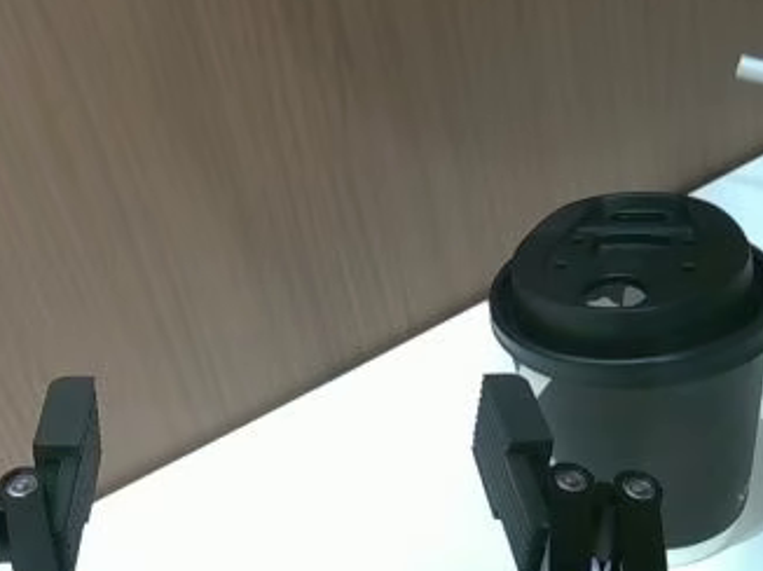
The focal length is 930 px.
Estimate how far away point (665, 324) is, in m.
0.260
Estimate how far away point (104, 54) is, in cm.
36.4
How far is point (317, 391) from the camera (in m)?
0.456
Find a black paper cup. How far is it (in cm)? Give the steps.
Position in the image: (640, 300)
Opposite edges: (525, 241), (756, 428)
Size in pixels = √((756 - 525)² + (428 - 241)²) = 297 px
Actual size ≈ 9.0 cm
Distance = focal length · actual size / size in pixels = 930 · 9.0 / 297 = 28.2 cm
